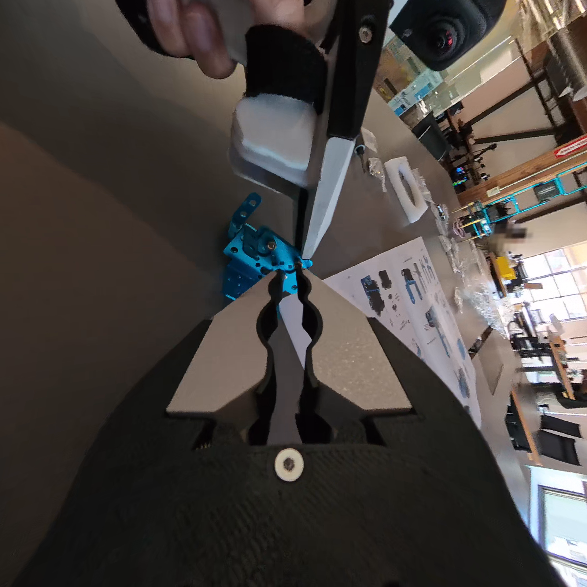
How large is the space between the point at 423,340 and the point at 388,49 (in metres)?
3.55

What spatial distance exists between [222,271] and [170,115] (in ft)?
0.35

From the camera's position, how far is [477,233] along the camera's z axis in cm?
73.9

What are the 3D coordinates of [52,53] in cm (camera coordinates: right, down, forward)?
(-11.6, -11.6, 11.9)

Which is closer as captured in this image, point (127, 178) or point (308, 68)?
point (308, 68)

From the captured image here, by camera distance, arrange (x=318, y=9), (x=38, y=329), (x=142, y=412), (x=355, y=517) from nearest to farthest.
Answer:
(x=355, y=517) → (x=142, y=412) → (x=38, y=329) → (x=318, y=9)

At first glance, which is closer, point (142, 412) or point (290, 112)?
point (142, 412)

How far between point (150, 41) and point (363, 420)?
0.626 feet

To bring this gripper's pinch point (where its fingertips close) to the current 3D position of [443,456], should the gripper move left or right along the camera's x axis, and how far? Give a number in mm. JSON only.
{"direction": "right", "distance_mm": 35}

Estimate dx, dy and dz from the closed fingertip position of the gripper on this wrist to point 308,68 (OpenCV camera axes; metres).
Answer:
(0.008, -0.083, -0.048)

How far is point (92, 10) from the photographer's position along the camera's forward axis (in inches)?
5.48

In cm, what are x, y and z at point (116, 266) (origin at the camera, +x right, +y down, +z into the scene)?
(-8.2, -1.3, 11.4)

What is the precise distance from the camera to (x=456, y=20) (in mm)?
138

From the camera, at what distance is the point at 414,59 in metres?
2.76

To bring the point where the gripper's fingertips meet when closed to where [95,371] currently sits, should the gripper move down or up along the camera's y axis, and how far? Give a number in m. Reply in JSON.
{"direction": "down", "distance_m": 0.045}

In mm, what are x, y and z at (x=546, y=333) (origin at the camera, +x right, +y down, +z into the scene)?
(3921, 618, 3812)

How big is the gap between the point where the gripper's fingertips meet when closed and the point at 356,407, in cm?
10.0

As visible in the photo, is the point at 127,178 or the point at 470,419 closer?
the point at 470,419

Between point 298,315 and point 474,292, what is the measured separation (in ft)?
2.12

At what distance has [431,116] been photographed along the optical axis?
1850 millimetres

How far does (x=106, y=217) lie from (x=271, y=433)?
143 mm

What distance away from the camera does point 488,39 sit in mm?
2783

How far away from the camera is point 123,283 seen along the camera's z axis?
4.48 inches

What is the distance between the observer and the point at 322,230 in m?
0.14

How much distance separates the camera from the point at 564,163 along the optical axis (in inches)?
109.53

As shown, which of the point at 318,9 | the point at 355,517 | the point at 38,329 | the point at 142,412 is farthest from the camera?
the point at 318,9

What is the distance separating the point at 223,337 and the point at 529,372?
491.6cm
